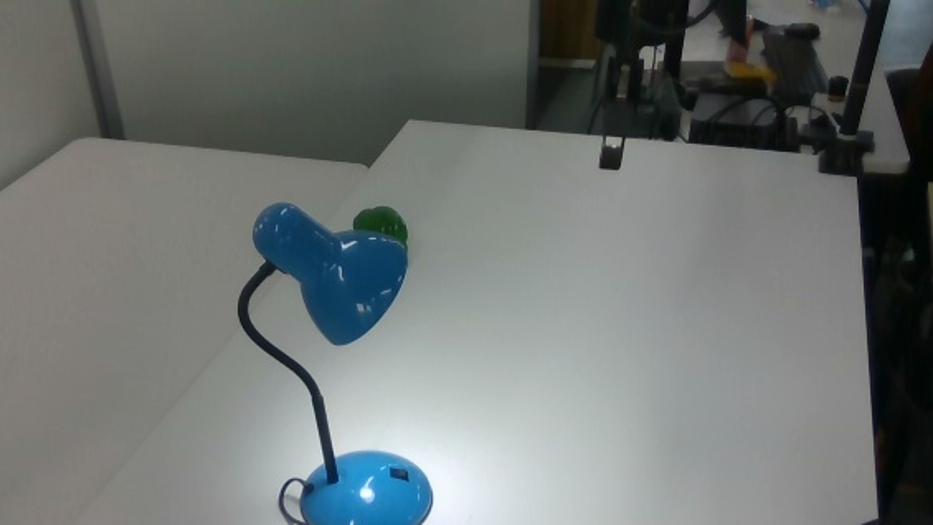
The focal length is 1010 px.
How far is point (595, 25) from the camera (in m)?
0.963
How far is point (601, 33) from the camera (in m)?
0.955
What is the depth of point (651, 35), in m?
0.940
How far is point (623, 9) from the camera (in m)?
0.930
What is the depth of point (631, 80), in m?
0.959
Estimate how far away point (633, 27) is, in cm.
93.5
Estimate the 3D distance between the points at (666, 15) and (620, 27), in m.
0.044
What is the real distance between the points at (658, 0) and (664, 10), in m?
0.014
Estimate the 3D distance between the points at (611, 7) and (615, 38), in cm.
2.8
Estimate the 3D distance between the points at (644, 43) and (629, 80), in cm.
3.5
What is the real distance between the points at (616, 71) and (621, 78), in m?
0.008
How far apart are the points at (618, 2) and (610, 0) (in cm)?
0.9
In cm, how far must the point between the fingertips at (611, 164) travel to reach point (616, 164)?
1.4
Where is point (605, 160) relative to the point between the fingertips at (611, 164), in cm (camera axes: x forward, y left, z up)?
-1.4, 1.0, 0.0
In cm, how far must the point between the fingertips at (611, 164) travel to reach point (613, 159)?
1.8
